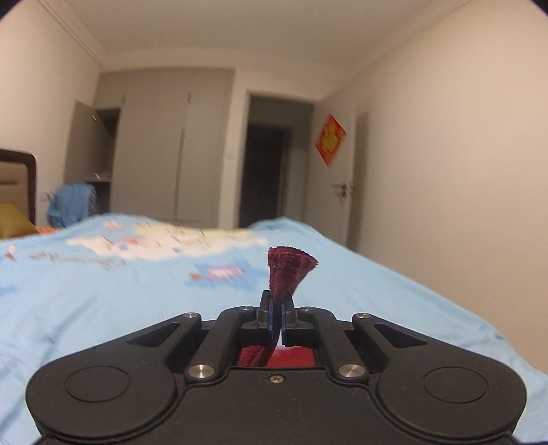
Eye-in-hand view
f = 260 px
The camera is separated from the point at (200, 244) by 3.8 ft.
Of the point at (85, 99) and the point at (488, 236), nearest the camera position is the point at (488, 236).
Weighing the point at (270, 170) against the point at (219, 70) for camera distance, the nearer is the point at (219, 70).
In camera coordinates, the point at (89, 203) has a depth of 6.8 ft.
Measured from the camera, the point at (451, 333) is 1.4 ft away.
